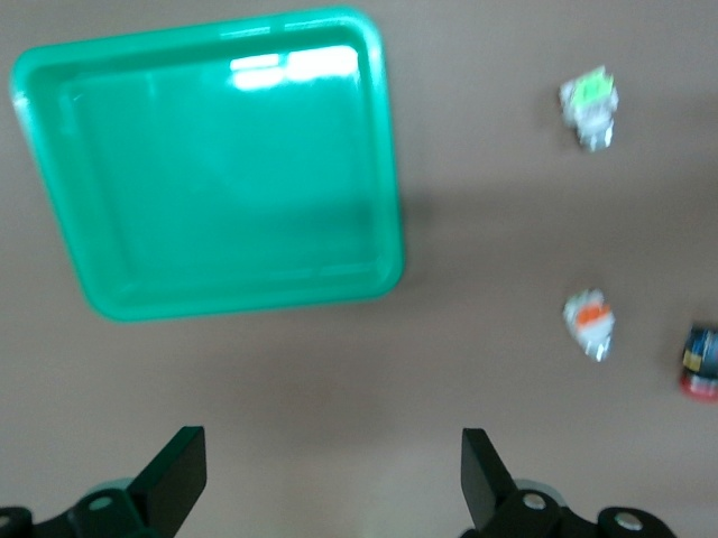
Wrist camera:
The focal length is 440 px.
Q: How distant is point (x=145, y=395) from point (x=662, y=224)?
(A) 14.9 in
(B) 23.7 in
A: (B) 23.7 in
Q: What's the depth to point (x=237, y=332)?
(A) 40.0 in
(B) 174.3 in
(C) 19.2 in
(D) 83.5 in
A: (C) 19.2 in
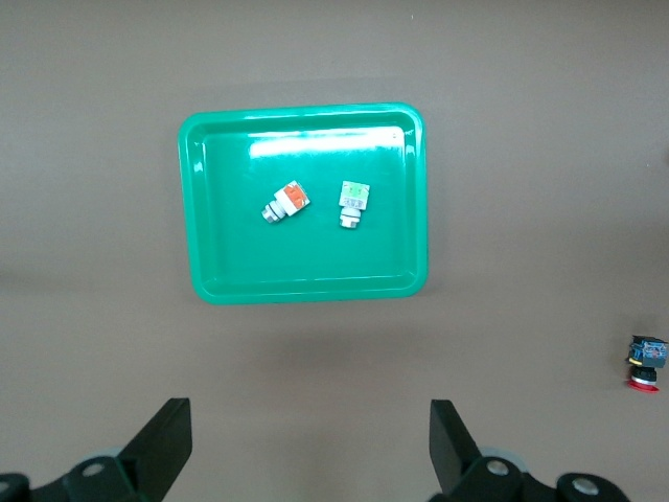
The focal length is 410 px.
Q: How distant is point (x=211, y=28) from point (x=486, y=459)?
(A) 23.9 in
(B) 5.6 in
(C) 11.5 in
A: (A) 23.9 in
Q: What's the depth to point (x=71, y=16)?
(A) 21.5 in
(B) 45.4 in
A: (A) 21.5 in
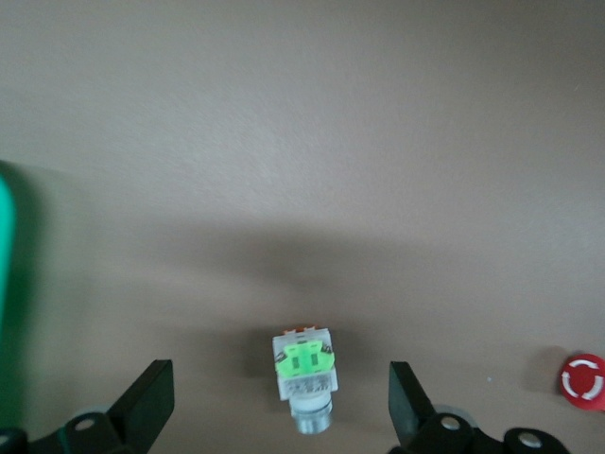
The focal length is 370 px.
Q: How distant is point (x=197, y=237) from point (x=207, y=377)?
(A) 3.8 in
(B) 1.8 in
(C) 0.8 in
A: (A) 3.8 in
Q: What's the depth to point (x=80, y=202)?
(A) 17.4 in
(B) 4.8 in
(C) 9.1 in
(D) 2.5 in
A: (C) 9.1 in
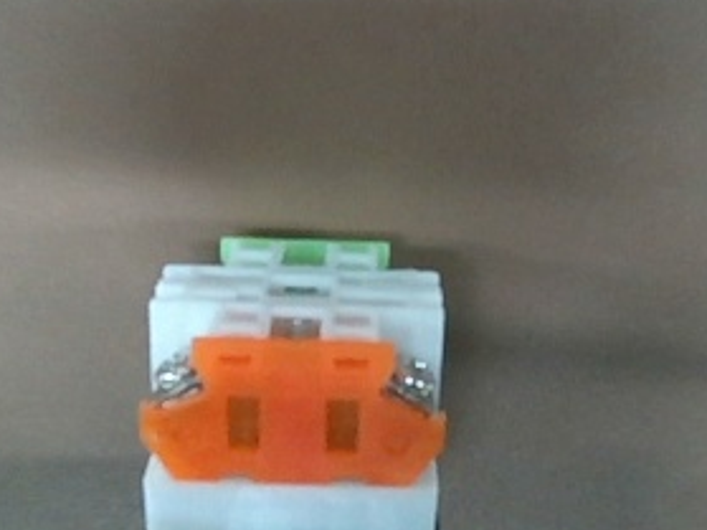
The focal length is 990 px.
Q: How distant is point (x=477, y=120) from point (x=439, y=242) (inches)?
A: 0.8 in
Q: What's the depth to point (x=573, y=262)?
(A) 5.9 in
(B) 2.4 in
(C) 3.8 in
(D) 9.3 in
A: (A) 5.9 in
